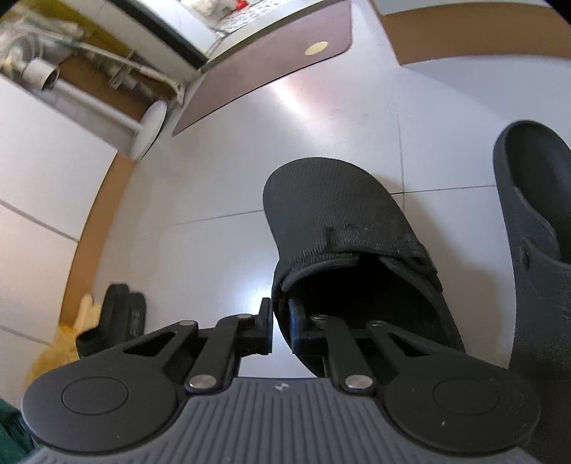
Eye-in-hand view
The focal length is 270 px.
Where in the image can you see a black fabric clog? [342, 228]
Point to a grey floor, then give the depth in cm. [221, 171], 44.8 cm
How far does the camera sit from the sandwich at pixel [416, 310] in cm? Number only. not in frame
